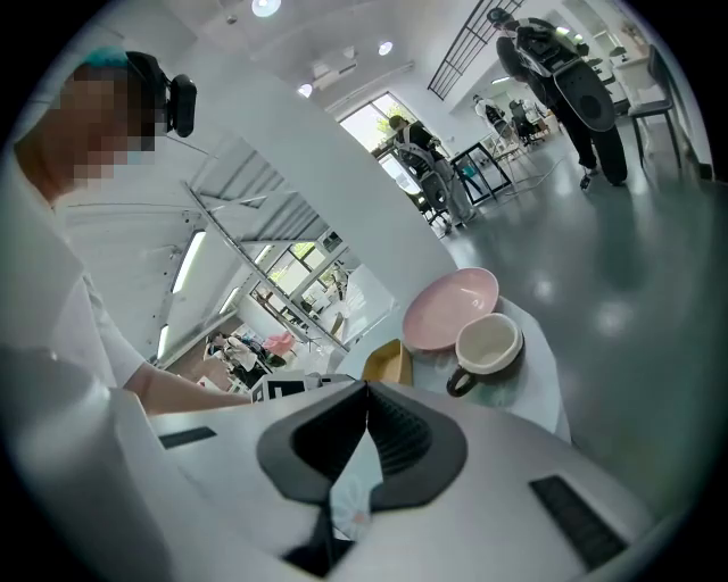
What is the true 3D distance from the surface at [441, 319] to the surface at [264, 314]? My estimate is 524.1 cm.
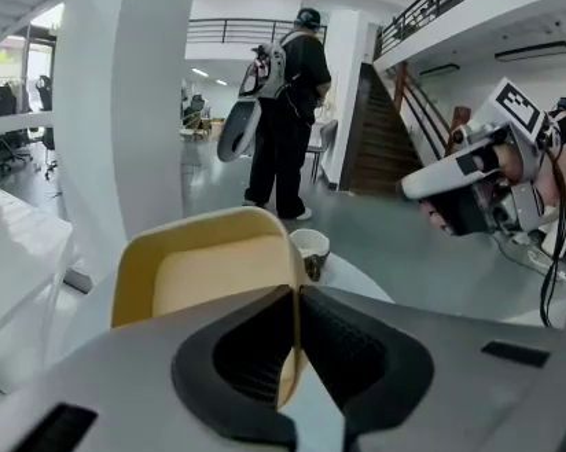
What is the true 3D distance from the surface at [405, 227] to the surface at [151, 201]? My estimate is 195.6 cm.
